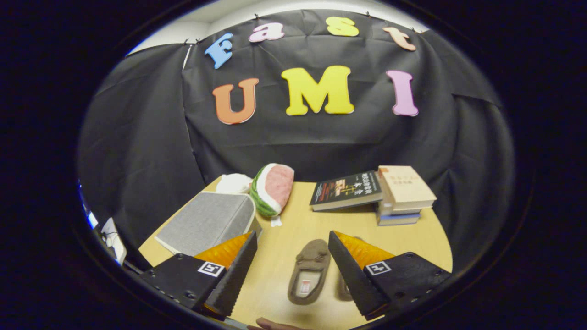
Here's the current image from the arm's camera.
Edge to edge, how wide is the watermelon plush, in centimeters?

14.4 centimetres

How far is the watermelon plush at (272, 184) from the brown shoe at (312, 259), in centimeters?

32.3 centimetres

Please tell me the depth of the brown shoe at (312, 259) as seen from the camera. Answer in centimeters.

31.2 centimetres

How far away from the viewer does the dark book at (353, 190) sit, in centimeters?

48.9 centimetres

